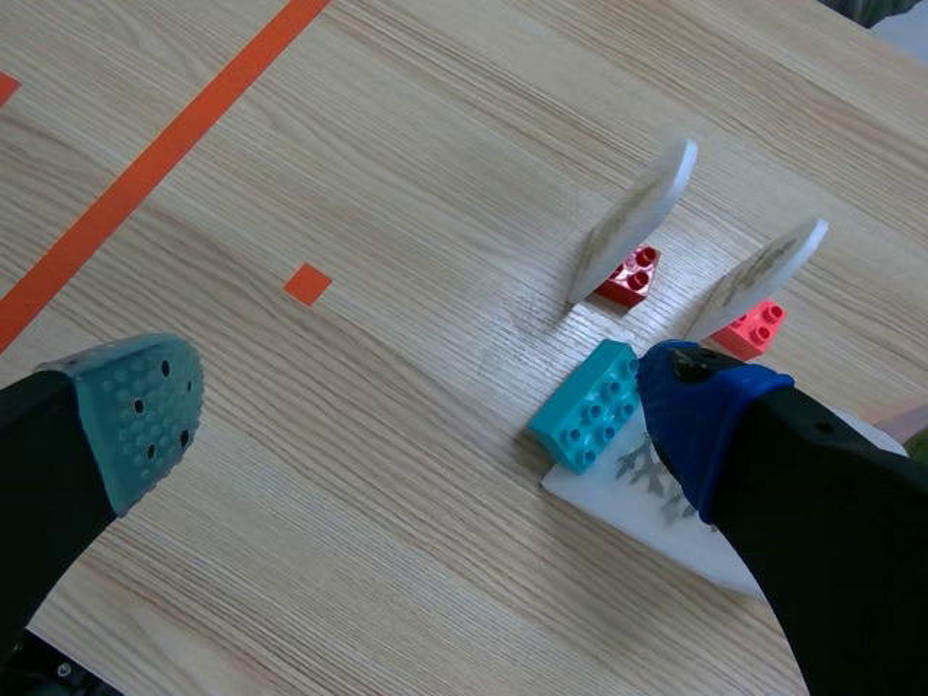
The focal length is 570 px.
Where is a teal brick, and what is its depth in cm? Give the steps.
Pixel: (586, 411)
Edges: (550, 455), (636, 354)
Span in pixels = √((636 − 550)² + (455 − 354)²) = 133 px
Physical span ≈ 6.8 cm
Depth = focal length × physical span / span in pixels = 570 × 6.8 / 133 = 29.1 cm
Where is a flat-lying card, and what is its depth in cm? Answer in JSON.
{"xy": [624, 502], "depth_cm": 26.3}
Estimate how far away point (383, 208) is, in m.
0.34
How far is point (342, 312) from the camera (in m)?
0.32
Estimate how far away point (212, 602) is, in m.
0.27
